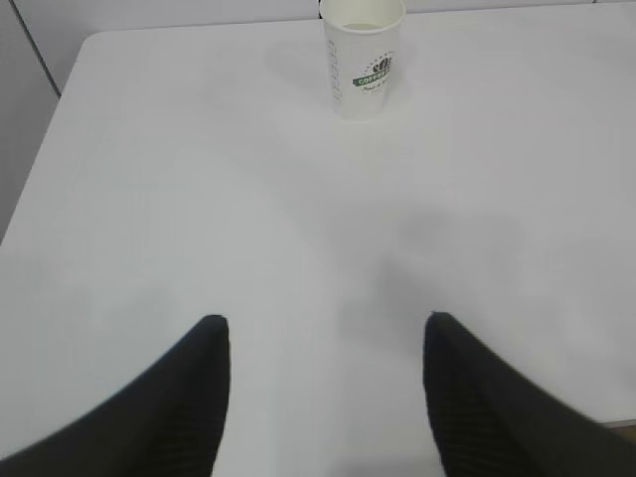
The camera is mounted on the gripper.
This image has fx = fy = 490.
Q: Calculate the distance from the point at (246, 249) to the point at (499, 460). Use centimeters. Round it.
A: Approximately 37 cm.
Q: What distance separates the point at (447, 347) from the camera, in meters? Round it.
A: Maybe 0.10 m.
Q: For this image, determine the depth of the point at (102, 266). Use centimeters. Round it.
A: Approximately 42 cm.
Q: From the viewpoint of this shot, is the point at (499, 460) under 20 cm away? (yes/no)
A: yes
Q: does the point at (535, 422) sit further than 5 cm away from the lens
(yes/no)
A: yes
